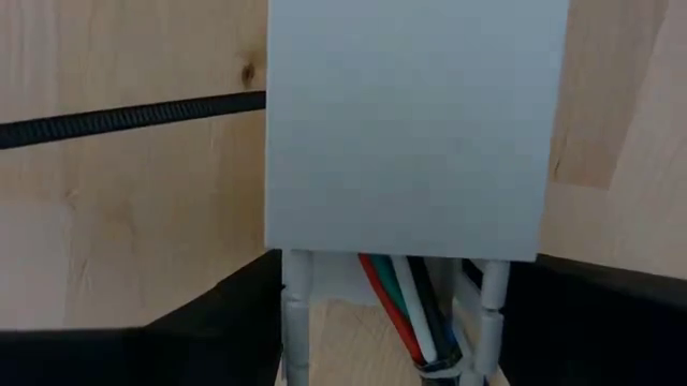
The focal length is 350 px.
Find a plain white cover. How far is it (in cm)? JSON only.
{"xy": [413, 80], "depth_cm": 6.5}
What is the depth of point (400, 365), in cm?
12.0
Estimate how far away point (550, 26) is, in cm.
6.3
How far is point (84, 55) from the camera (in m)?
0.10
